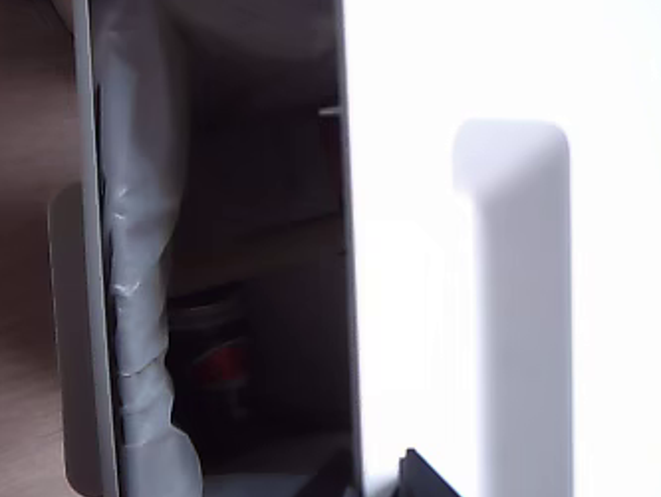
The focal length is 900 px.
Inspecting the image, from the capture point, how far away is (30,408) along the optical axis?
2.930ft

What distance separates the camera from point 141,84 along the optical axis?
260 millimetres

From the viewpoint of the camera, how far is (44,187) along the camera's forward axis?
889mm

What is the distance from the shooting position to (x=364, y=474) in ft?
0.39

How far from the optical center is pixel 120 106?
0.26 m

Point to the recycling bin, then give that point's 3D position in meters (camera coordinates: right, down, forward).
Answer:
(94, 203), at (-0.063, -0.012, 0.246)

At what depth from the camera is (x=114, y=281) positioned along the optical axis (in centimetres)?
24.8

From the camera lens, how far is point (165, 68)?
0.27 m

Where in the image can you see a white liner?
(141, 203)
